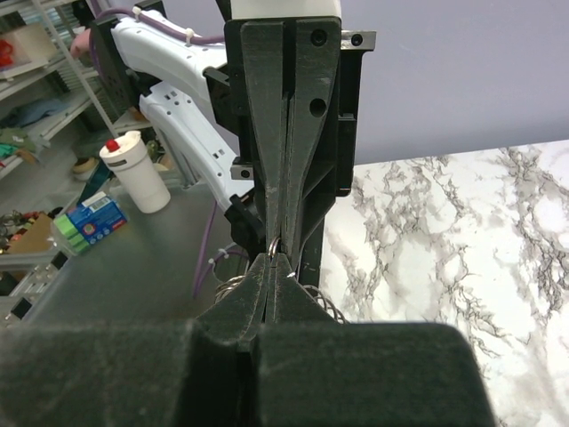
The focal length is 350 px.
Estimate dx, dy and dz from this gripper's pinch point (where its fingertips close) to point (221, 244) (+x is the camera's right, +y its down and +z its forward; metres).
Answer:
(-0.115, 0.034, 0.504)

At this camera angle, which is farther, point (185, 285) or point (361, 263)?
point (185, 285)

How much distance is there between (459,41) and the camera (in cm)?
58.9

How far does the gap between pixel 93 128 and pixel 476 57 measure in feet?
9.355

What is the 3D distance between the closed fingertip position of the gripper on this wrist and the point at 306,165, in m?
0.049

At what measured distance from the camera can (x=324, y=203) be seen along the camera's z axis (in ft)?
0.681

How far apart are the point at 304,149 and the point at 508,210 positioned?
0.513 metres

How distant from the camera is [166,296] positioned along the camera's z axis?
587 mm

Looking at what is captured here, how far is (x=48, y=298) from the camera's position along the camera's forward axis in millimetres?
654

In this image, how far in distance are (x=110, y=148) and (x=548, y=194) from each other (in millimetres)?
791

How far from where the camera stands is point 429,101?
66.4 cm

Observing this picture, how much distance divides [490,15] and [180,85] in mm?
514

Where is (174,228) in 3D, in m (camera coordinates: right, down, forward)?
(-0.234, 0.027, 0.726)

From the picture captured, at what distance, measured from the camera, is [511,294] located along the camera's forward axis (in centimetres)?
44.5

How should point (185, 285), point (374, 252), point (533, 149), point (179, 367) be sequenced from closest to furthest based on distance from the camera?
point (179, 367), point (374, 252), point (185, 285), point (533, 149)

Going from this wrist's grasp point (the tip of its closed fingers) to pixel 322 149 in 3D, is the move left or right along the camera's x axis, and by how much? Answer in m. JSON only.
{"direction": "right", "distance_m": 0.026}

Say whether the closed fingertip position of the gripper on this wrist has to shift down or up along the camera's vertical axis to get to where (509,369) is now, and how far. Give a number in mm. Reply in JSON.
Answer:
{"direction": "down", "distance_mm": 151}

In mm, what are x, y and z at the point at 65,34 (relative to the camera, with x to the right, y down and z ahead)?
(-1434, -1172, 2232)

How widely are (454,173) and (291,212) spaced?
22.89 inches

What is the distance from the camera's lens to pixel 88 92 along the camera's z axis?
2.263 meters

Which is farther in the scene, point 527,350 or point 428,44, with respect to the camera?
point 428,44

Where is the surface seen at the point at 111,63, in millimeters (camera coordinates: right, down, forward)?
(-221, -192, 437)

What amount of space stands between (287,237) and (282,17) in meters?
0.102

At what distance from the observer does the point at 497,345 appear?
1.323ft

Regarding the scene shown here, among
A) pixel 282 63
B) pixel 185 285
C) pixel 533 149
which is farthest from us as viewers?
pixel 533 149

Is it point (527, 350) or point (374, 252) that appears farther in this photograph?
point (374, 252)

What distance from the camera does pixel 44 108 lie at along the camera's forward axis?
90.27 inches
